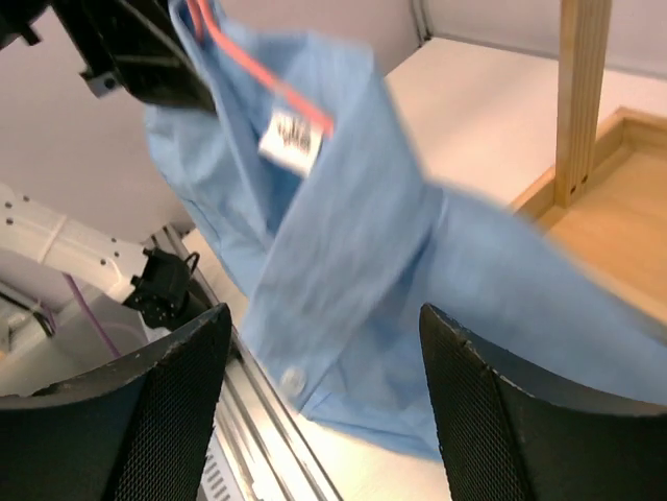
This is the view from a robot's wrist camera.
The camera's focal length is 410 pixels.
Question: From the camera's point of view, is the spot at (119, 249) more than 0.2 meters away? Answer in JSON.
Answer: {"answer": true}

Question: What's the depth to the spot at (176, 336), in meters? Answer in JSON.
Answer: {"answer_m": 0.110}

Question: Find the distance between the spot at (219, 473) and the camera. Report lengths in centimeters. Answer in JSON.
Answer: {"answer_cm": 48.4}

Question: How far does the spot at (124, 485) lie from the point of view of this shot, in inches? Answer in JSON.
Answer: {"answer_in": 2.9}

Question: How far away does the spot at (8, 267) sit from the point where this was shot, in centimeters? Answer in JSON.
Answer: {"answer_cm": 72.2}

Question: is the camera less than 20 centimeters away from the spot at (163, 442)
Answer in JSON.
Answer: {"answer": true}

